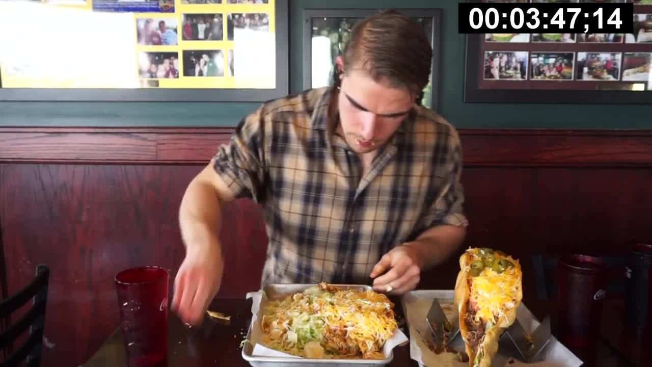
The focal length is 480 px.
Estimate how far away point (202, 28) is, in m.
2.121
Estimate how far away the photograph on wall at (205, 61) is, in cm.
214.5
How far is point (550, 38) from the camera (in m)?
2.104
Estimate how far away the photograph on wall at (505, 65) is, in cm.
212.1
